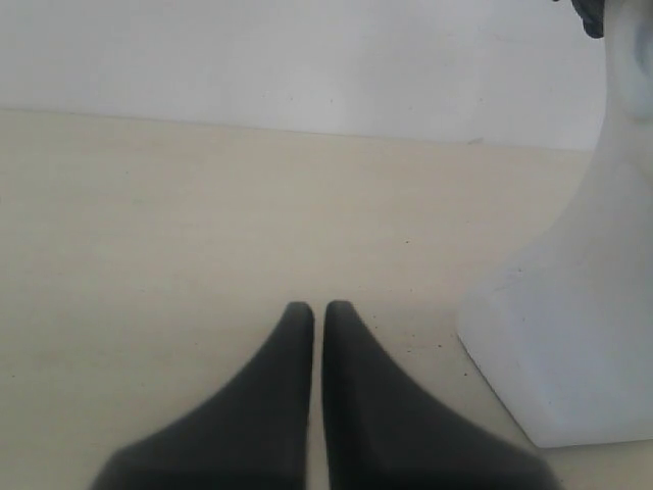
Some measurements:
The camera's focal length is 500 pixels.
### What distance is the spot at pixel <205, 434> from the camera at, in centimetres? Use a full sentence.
Relative to the camera, the spot at pixel <205, 434> sits at a depth of 6.1 cm.

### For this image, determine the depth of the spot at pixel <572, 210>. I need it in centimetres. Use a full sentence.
Seen from the camera, the spot at pixel <572, 210> lies at a depth of 30.8 cm.

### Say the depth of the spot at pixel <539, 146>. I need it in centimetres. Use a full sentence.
The spot at pixel <539, 146> is at a depth of 73.6 cm.

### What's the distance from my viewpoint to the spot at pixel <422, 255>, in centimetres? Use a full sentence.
From the look of it, the spot at pixel <422, 255> is 46.6 cm from the camera.

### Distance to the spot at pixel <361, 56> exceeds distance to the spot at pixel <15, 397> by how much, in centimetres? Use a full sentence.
In this image, the spot at pixel <361, 56> is behind the spot at pixel <15, 397> by roughly 32.9 cm.

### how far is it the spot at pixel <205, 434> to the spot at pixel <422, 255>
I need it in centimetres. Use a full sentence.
The spot at pixel <205, 434> and the spot at pixel <422, 255> are 41.9 cm apart.

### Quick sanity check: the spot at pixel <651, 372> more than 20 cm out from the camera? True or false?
true

